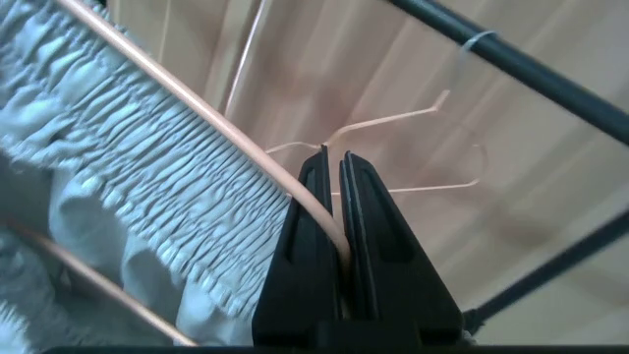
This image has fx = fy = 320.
Estimate the camera's range to point column 353, row 31. (Unit: m) Answer in JSON.
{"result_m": 0.501}

Give the depth of point column 449, row 240 relative to the camera. (Unit: m) Answer in JSON.
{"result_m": 0.664}

How much distance separates the camera from point column 505, row 243? (Unit: m) Answer in JSON.
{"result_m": 0.622}

In this picture, how far from the camera is point column 388, row 86? (Unit: m) Answer in JSON.
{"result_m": 0.531}

